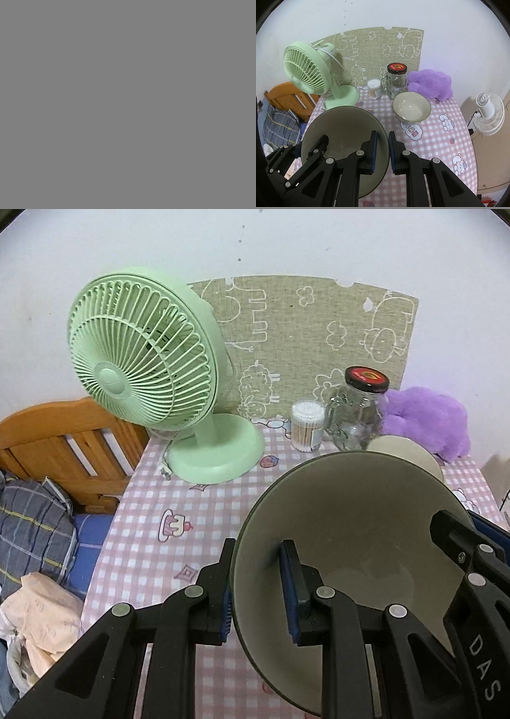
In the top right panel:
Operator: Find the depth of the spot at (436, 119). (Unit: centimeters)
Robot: 33.7 centimeters or so.
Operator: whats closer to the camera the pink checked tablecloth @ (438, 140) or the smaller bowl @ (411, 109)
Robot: The pink checked tablecloth is closest.
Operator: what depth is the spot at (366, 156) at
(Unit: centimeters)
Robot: That's 7.5 centimeters.
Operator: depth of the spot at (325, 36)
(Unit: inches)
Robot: I'd say 10.8 inches.
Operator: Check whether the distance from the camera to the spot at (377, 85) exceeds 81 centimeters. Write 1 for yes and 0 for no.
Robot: 0
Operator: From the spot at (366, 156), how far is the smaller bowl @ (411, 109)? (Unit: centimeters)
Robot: The distance is about 29.9 centimeters.
